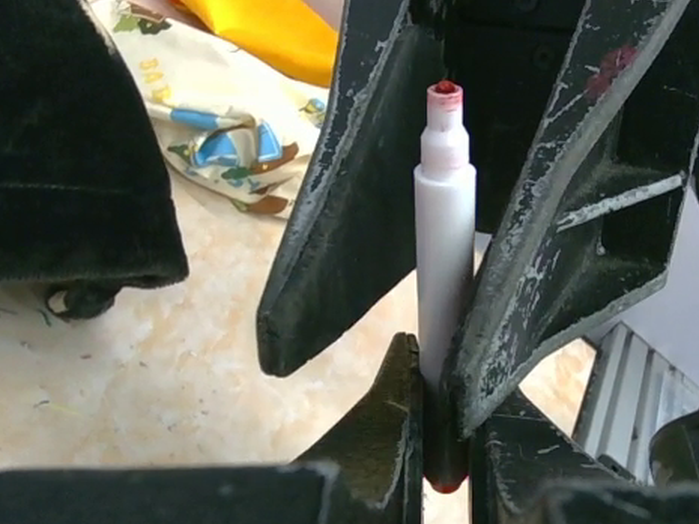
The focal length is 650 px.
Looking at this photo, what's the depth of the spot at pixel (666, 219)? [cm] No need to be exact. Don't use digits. thirteen centimetres
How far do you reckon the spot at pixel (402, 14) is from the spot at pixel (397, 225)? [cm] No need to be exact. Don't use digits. four centimetres
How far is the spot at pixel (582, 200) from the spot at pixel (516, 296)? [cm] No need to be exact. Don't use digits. three centimetres
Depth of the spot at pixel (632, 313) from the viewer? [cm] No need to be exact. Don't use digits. sixty-six centimetres
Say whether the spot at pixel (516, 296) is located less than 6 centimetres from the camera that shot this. nope
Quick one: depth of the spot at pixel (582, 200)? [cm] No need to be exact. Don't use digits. eleven centimetres
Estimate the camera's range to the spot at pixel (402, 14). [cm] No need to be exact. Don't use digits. twelve centimetres
